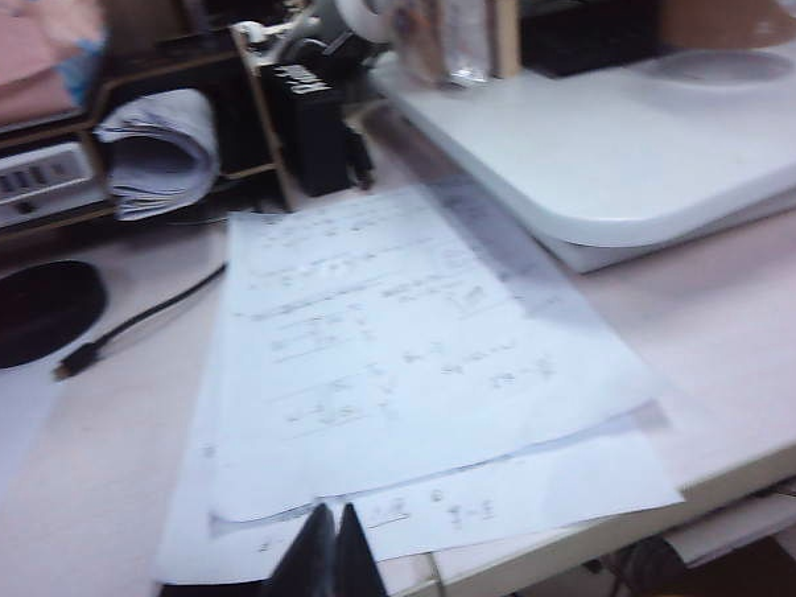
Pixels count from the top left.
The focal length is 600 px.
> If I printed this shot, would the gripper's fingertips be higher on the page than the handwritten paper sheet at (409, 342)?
no
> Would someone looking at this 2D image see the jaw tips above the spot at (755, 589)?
yes
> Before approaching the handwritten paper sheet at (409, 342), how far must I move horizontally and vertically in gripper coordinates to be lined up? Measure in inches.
0.5 right; 5.0 down
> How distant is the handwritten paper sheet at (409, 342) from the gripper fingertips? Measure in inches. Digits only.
9.6
